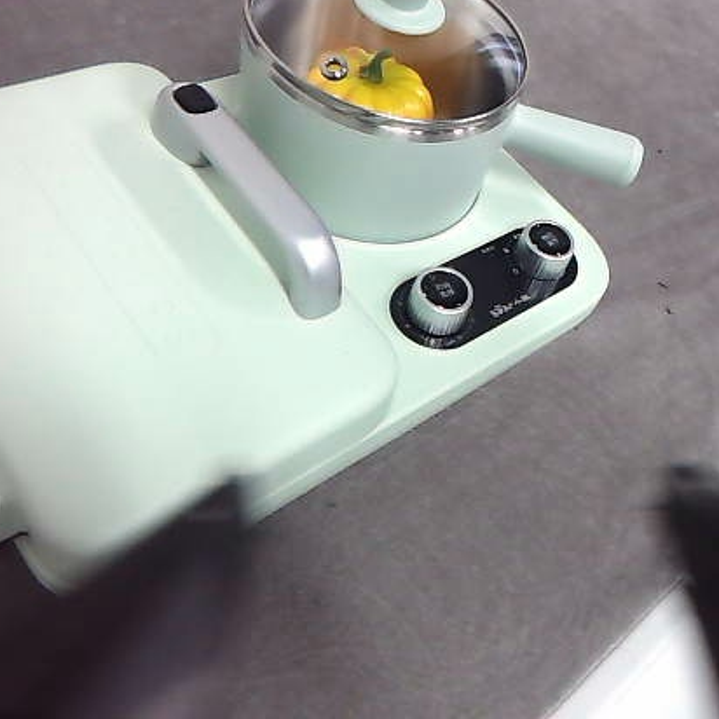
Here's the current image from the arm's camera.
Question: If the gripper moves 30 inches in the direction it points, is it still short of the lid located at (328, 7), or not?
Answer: nope

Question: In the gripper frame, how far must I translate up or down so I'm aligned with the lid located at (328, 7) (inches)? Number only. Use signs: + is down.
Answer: -2.7

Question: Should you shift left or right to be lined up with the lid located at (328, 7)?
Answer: left

